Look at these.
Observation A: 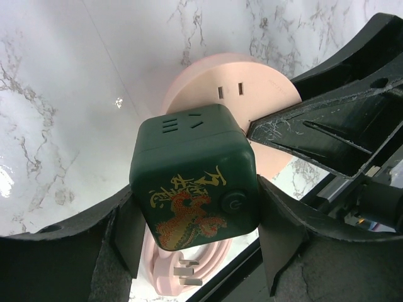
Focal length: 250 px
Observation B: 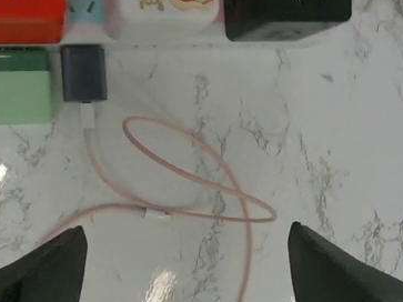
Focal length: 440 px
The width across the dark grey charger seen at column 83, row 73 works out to 2.7 centimetres.
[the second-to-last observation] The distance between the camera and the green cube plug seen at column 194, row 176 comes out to 10.4 centimetres.
